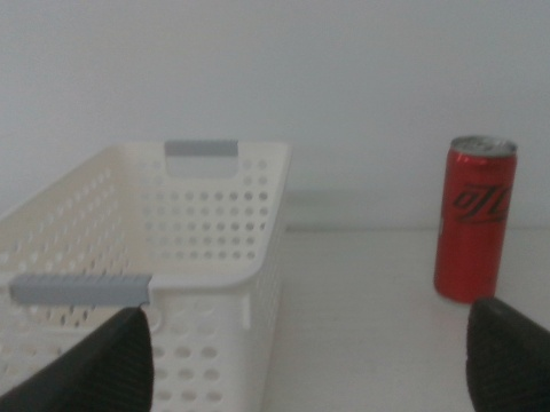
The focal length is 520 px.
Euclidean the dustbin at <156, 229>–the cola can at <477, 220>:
32.0 centimetres
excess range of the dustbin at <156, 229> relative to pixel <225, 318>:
27.4 centimetres
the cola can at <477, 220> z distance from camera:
43.3 centimetres
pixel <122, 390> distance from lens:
10.0 centimetres
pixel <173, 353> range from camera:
29.3 centimetres
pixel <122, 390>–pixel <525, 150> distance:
60.4 centimetres
